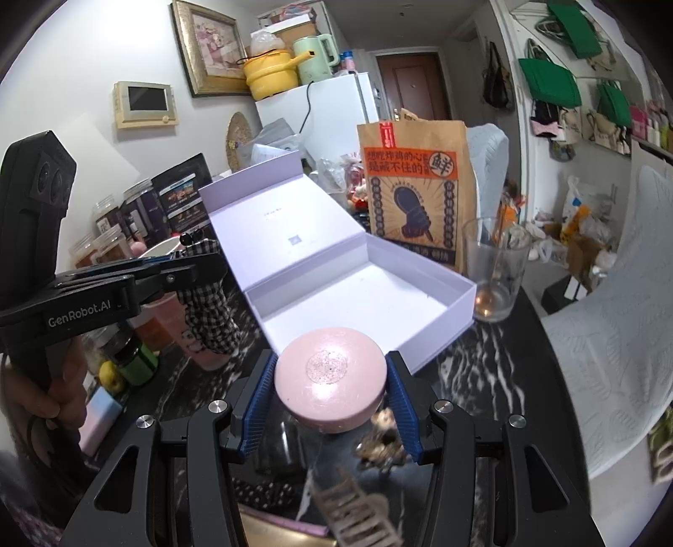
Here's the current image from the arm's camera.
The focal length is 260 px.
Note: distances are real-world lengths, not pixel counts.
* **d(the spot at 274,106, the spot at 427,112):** 123.3 inches
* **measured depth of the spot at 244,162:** 27.1 inches
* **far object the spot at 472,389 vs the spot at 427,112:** the spot at 427,112
